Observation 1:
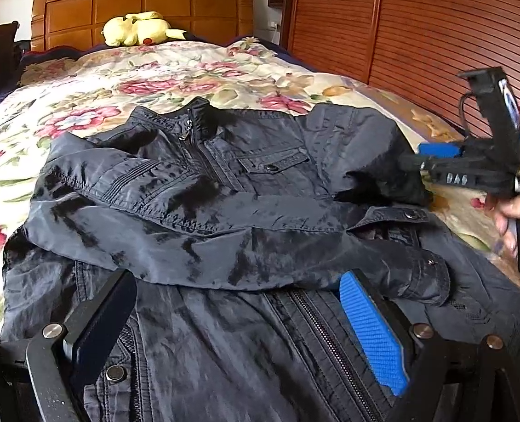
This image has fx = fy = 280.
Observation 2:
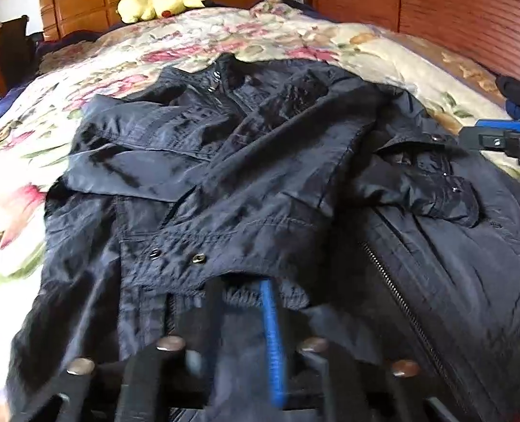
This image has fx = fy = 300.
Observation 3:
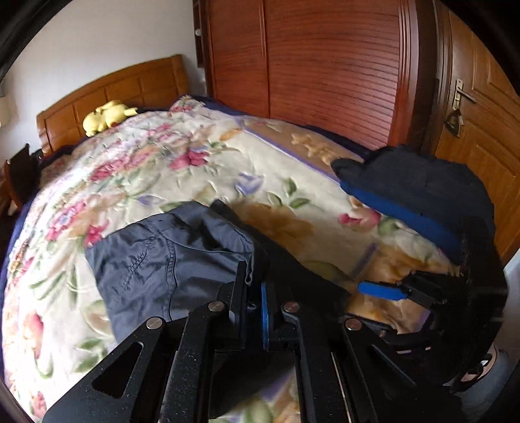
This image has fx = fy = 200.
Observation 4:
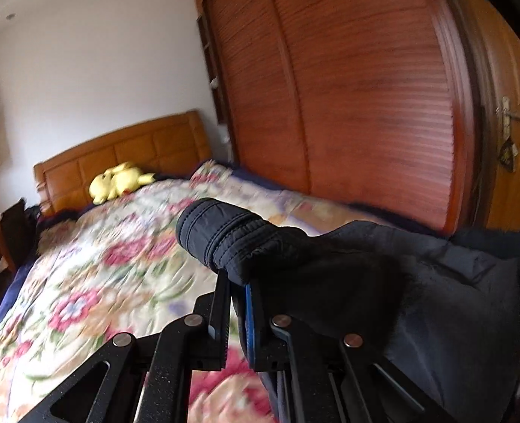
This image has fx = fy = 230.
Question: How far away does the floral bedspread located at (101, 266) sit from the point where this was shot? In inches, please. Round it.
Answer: 26 inches

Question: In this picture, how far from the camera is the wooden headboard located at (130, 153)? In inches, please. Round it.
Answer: 56 inches

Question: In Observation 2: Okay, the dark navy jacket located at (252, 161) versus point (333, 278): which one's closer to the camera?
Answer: point (333, 278)

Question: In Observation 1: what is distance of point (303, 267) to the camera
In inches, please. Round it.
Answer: 9 inches

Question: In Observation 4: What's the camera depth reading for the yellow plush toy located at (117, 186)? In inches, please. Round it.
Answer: 49 inches

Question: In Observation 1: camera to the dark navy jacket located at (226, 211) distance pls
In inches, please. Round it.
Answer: 12 inches

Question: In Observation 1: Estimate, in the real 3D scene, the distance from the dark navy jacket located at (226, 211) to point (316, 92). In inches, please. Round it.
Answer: 22 inches

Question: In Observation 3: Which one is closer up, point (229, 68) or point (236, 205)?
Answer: point (236, 205)

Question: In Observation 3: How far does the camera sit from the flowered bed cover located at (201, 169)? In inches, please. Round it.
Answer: 22 inches

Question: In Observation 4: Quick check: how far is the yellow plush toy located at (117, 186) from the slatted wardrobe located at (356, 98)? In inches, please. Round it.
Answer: 53 inches

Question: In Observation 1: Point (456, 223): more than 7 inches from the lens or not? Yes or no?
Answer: yes

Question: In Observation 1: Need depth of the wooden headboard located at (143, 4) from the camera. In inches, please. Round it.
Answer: 47 inches

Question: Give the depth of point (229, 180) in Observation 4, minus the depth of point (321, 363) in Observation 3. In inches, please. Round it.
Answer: 49 inches

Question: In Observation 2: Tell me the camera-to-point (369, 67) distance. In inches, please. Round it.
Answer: 22 inches

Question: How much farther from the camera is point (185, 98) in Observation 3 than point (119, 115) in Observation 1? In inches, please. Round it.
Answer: 28 inches

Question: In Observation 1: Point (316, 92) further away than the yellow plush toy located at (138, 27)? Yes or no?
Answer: no

